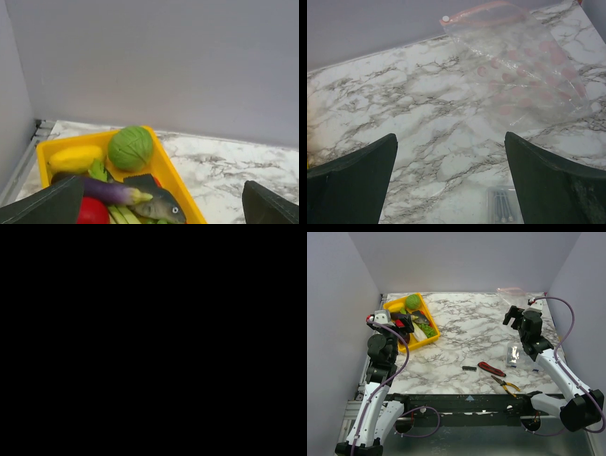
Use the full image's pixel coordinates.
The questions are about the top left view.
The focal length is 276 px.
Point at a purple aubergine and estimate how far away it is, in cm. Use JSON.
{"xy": [110, 190], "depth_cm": 47.8}
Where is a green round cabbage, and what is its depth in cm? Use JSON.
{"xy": [131, 147], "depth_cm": 54.8}
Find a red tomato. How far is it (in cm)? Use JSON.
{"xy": [92, 217], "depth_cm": 43.7}
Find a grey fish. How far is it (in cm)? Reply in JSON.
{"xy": [159, 203], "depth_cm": 49.1}
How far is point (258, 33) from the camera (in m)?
0.561
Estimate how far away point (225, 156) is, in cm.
70.1
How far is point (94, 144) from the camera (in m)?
0.586
